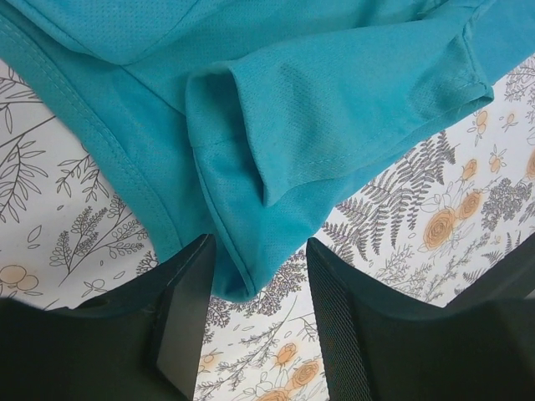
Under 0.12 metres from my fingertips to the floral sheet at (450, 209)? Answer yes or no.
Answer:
No
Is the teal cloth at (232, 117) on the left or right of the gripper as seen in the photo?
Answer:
left
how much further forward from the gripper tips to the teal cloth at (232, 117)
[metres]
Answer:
0.04
